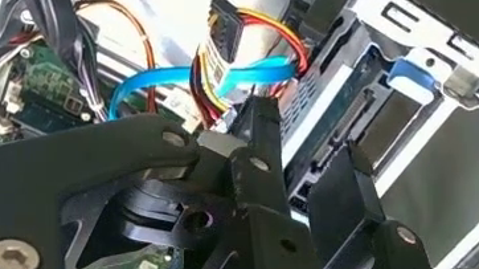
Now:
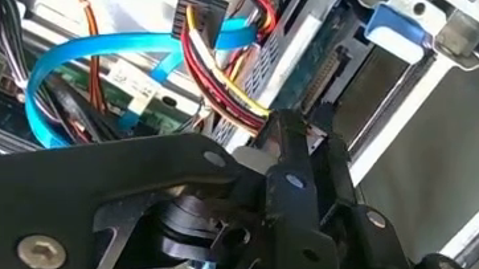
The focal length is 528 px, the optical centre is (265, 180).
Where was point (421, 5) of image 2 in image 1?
[431, 60]
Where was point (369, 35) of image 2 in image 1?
[390, 81]
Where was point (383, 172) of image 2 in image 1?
[403, 190]
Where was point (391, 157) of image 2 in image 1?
[408, 175]
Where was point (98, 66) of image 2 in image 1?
[155, 92]
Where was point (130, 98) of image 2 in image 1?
[181, 120]
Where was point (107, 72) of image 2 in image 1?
[164, 98]
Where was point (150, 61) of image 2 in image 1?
hidden
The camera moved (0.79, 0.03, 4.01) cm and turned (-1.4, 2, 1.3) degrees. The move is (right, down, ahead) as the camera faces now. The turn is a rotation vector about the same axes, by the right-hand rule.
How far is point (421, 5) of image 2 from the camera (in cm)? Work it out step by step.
Match in image 1: (431, 60)
Lens distortion: small
Corrected for the turn = (431, 60) rotated by (1.4, -2, -1.3) degrees = (409, 44)
Disparity in y = 44 - 5 = 39 px
Pixels from centre = 44 - 180 = -136 px
Depth = (focal length * move down - pixels from centre * move ahead) / disparity = (528 * 0.03 - (-136) * 4.01) / 39 = (15.84 - (-545.36)) / 39 = 561.2 / 39 = 14.4 cm
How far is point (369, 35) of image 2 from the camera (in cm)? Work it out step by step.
Match in image 1: (390, 81)
Lens distortion: small
Corrected for the turn = (390, 81) rotated by (1.4, -2, -1.3) degrees = (369, 66)
Disparity in y = 66 - 35 = 31 px
Pixels from centre = 66 - 180 = -114 px
Depth = (focal length * move down - pixels from centre * move ahead) / disparity = (528 * 0.03 - (-114) * 4.01) / 31 = (15.84 - (-457.14)) / 31 = 472.98 / 31 = 15.3 cm
